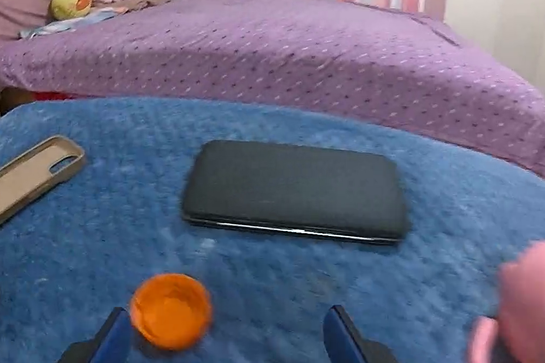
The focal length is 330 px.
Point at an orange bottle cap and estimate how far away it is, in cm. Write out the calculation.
Location: (172, 308)
Endpoints: (145, 337), (199, 282)
Span in the image = sqrt((199 - 145)**2 + (337 - 282)**2) = 77 px
Physical span ~ 4.0 cm
Distance = focal length * physical span / span in the image = 330 * 4.0 / 77 = 17.1 cm
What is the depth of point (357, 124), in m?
0.28
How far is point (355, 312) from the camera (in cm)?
16.3
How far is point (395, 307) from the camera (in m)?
0.16
